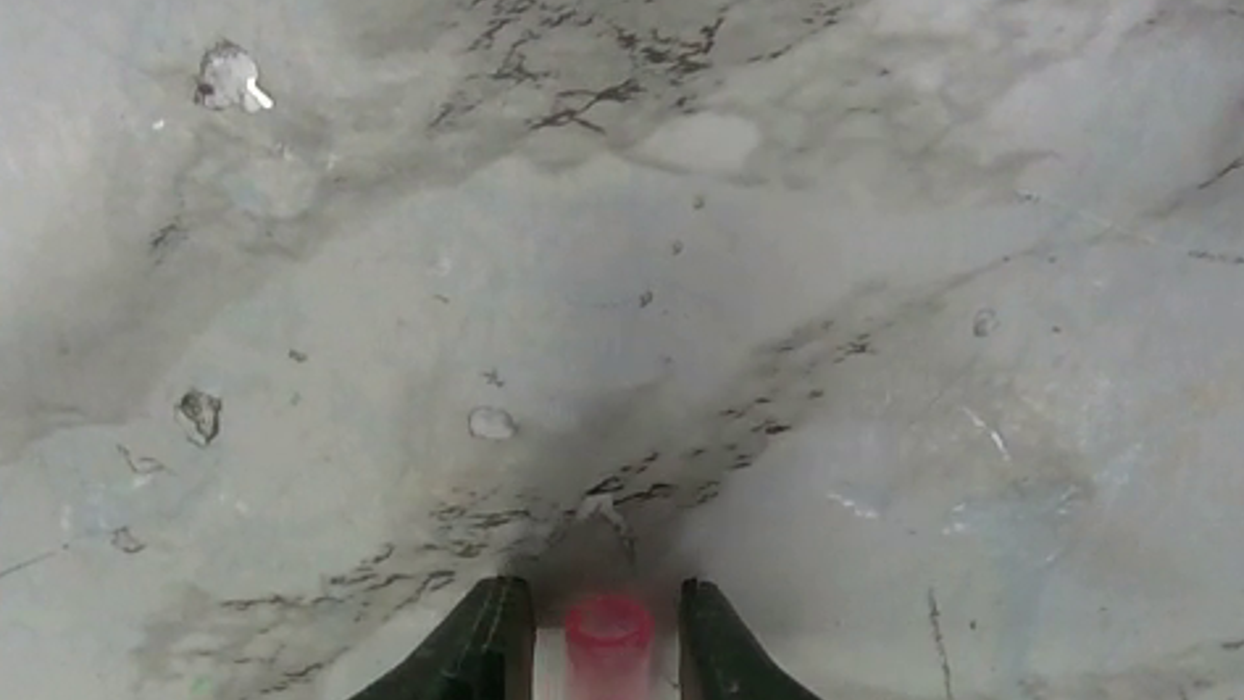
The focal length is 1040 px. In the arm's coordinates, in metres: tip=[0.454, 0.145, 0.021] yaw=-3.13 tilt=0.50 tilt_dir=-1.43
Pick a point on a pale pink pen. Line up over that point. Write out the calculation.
Pale pink pen: at (608, 627)
Spot straight below the gripper: (601, 603)
Gap right in the picture ~ 0.001 m
Gap up in the picture ~ -0.004 m
Picture right, in the arm's axes = (cos(yaw), sin(yaw)) = (cos(-3.13), sin(-3.13)) = (-1.000, -0.012)
Picture up, in the arm's axes = (-sin(yaw), cos(yaw)) = (0.012, -1.000)
Move = gap right * picture right + gap up * picture up = 0.001 * (-1.000, -0.012) + (-0.004) * (0.012, -1.000) = (-0.001, 0.004) m
Goal = tip + move = (0.454, 0.145) + (-0.001, 0.004) = (0.453, 0.149) m
Distance to move = sqrt((-0.001)**2 + 0.004**2) = 0.004 m
Already lined up (within 0.02 m)? 0.004 < 0.02, so yes
